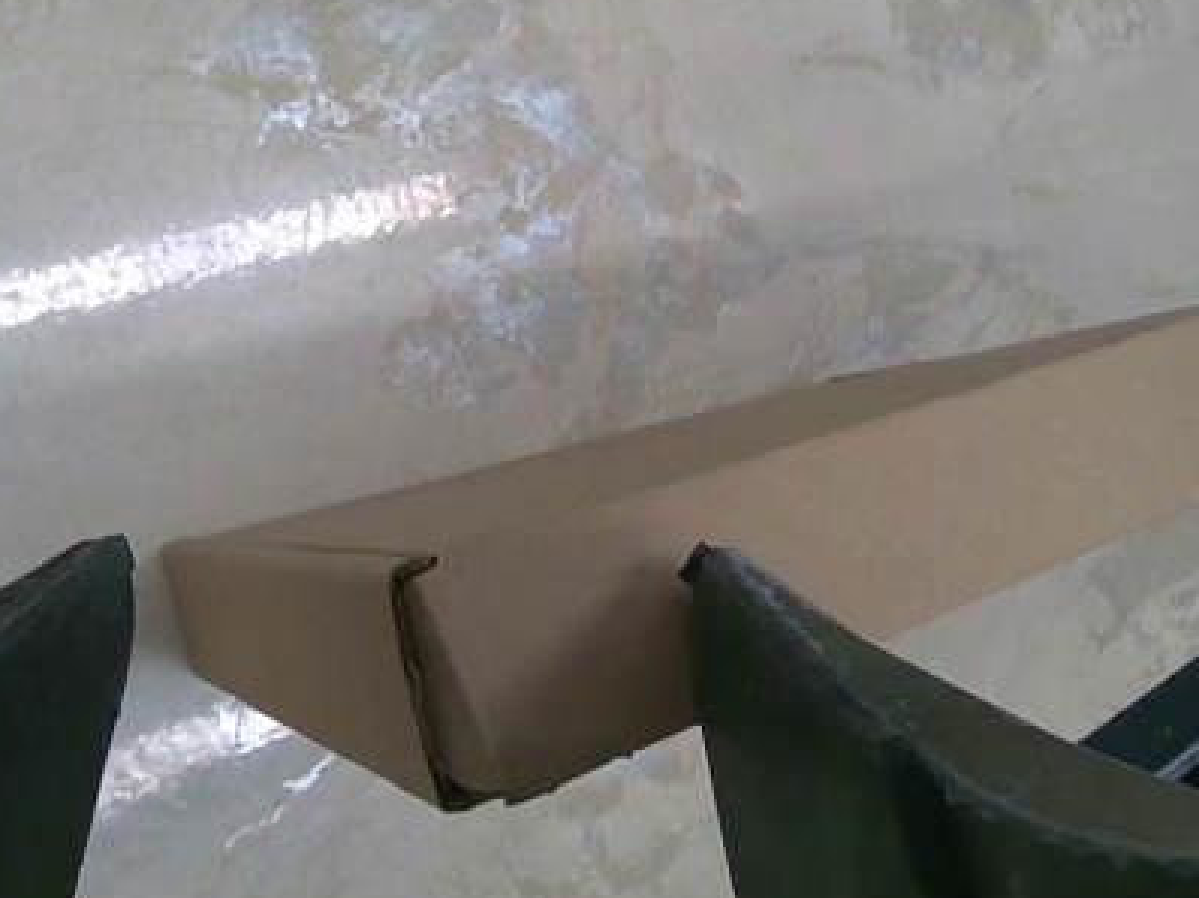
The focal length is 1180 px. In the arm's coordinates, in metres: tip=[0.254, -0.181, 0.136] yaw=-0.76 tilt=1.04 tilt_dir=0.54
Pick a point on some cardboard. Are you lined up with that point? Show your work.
Cardboard: pixel (474, 634)
Where the gripper would land, going straight down: (405, 568)
Gap right in the image ~ 0.003 m
Gap up in the image ~ -0.007 m
Image right, in the arm's axes = (cos(yaw), sin(yaw)) = (cos(-0.76), sin(-0.76)) = (0.725, -0.689)
Image up, in the arm's axes = (-sin(yaw), cos(yaw)) = (0.689, 0.725)
Move = gap right * image right + gap up * image up = 0.003 * (0.725, -0.689) + (-0.007) * (0.689, 0.725) = (-0.003, -0.007) m
Target = tip + move = (0.254, -0.181) + (-0.003, -0.007) = (0.251, -0.188) m
Length of the move = sqrt((-0.003)**2 + (-0.007)**2) = 0.008 m
Lined up (within 0.02 m)? 0.008 < 0.02, so yes
